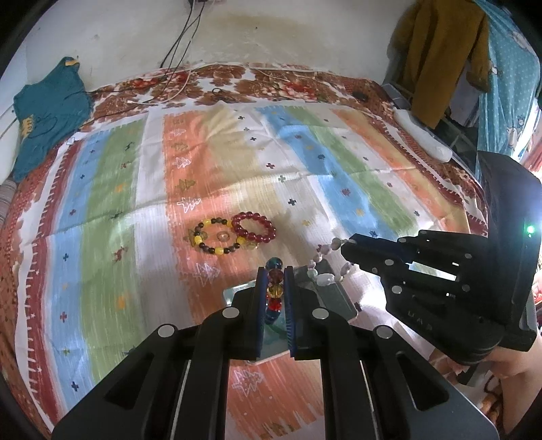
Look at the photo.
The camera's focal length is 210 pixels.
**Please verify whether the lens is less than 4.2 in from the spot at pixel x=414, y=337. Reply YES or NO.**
NO

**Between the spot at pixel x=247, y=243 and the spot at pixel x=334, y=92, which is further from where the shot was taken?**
The spot at pixel x=334, y=92

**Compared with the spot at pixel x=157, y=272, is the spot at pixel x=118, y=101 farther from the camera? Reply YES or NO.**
YES

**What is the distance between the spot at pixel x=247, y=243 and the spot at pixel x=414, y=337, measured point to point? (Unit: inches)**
12.9 in

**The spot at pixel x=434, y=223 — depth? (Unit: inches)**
18.2 in

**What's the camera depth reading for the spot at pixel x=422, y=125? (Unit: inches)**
32.4 in

